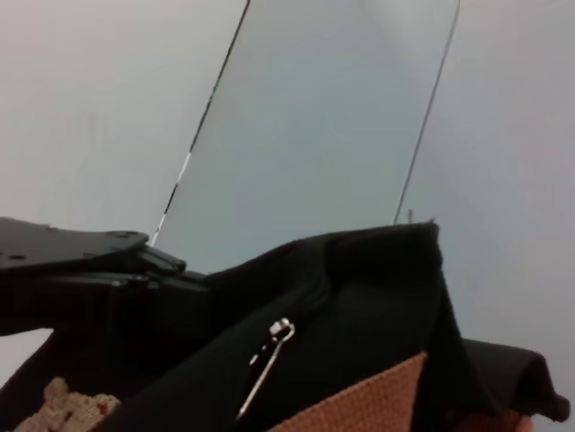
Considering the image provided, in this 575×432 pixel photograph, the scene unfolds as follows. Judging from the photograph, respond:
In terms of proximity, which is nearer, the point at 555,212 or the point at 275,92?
the point at 555,212

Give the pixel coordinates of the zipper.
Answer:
(310, 298)

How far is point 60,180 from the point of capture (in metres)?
0.78

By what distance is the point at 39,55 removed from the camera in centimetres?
73.7

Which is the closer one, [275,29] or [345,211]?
[345,211]

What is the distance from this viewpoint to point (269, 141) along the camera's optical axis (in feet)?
2.72

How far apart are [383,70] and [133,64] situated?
0.39 meters

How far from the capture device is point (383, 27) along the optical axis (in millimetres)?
762

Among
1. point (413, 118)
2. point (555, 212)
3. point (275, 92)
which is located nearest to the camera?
point (555, 212)

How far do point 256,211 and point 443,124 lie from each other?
29.0 cm

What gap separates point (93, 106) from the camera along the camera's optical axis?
0.81m

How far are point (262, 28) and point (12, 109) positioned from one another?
0.42 metres

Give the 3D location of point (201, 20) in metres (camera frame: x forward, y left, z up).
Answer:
(0.929, 0.156, 0.334)

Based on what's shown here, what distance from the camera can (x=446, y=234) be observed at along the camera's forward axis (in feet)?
2.00

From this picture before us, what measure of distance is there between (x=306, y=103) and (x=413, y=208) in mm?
258

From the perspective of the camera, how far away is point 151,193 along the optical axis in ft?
2.95

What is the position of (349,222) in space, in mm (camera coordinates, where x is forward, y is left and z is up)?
(689, -72, -7)

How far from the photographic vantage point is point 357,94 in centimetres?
75.1
